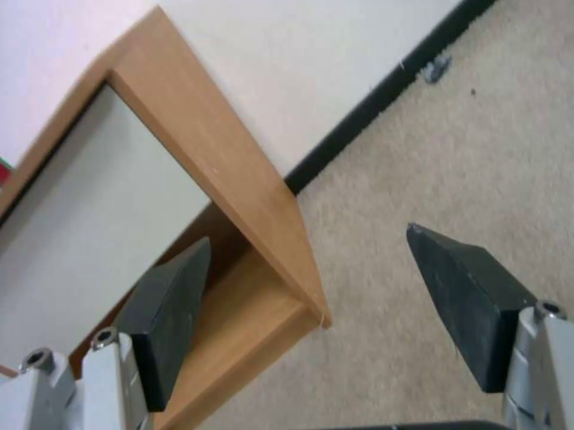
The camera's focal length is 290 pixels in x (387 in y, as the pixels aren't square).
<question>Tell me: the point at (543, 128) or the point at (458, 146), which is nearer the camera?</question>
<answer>the point at (543, 128)</answer>
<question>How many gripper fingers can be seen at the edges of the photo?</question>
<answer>Two fingers</answer>
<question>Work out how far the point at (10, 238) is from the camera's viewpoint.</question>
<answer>345 millimetres</answer>
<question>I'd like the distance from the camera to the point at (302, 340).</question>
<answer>550 millimetres</answer>
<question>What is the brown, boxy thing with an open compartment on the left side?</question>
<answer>It is a piece of wooden furniture that looks like a shelf unit.</answer>
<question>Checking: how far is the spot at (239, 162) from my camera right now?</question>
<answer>514 millimetres</answer>
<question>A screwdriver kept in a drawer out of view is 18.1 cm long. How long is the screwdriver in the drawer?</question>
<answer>The screwdriver is 18.1 cm long.</answer>
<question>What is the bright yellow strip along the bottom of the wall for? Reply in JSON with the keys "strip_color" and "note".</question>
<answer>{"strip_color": "black", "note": "The strip along the bottom of the wall is black, not bright yellow; it looks like a baseboard."}</answer>
